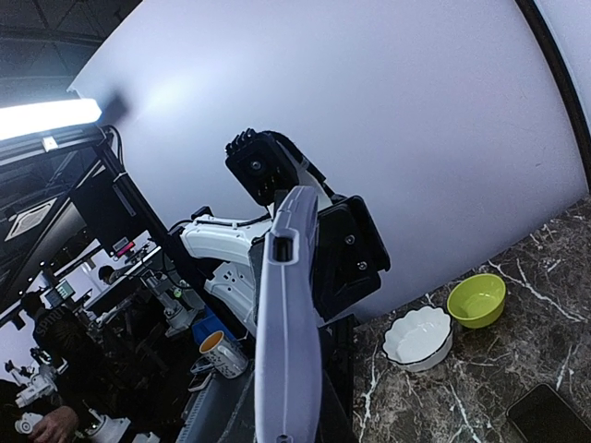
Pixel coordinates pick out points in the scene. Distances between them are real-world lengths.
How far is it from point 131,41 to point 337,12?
0.482m

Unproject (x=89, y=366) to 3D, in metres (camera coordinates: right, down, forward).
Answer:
(-1.908, 1.400, 2.423)

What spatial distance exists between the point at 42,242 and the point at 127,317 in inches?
95.17

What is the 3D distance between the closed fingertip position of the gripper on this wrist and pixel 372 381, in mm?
526

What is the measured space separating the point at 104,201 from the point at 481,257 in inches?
39.36

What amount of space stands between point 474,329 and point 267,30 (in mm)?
701

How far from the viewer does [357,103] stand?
1.955ft

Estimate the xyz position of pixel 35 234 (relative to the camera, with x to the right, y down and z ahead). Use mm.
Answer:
(-4072, 211, 4010)

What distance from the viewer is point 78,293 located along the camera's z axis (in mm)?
3211

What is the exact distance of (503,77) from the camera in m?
0.515

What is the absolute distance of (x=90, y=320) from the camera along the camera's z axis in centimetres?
292.6

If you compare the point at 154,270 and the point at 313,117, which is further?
the point at 154,270

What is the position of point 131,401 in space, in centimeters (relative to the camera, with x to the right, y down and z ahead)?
(-157.0, 181.2, 258.4)

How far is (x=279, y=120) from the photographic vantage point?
2.083 feet

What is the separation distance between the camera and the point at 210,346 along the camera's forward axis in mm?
819

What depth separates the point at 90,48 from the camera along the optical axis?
2630 mm

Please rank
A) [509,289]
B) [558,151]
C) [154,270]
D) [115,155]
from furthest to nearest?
[154,270], [115,155], [558,151], [509,289]

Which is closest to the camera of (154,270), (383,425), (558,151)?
(383,425)

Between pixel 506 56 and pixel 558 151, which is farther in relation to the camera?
pixel 558 151

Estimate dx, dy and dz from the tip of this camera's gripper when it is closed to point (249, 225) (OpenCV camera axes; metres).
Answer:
(-0.052, -0.047, 0.345)

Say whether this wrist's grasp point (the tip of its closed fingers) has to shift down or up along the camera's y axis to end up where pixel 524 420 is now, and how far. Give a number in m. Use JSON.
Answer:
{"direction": "down", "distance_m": 0.205}

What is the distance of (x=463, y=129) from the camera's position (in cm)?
57.2

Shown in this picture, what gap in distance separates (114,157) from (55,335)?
268.4 centimetres

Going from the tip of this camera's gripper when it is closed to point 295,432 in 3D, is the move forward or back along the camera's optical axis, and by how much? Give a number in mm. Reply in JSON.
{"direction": "back", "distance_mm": 41}

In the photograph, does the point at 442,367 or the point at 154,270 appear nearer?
the point at 442,367

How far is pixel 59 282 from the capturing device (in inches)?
117.74

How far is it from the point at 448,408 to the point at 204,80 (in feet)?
2.516
